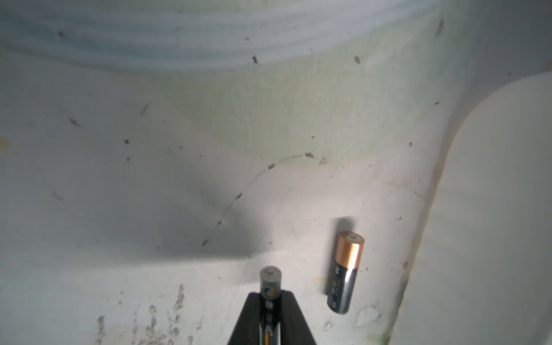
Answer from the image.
Input: How much does the wrist need to advance for the fingertips to be even with the black-and-copper battery at column 349, row 240 in centimetres? No need to be exact.
Output: 2 centimetres
Input: Is the closest approach of the TCP's axis to the black-and-copper battery at column 349, row 240 within 3 centimetres? Write 1 for yes and 0 for no.
Output: 0
